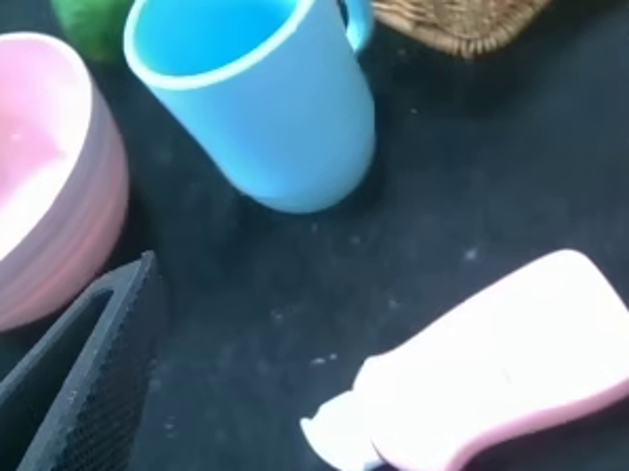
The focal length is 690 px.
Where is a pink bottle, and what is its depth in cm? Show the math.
Position in the image: (529, 356)
Opposite edges: (323, 457), (624, 306)
Size in pixels = sqrt((624 - 323)^2 + (457 - 306)^2) = 337 px
Actual size: about 11.2 cm
Distance = focal length * actual size / size in pixels = 690 * 11.2 / 337 = 22.9 cm
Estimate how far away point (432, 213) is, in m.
0.291
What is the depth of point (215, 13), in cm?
28.0
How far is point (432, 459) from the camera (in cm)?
22.5
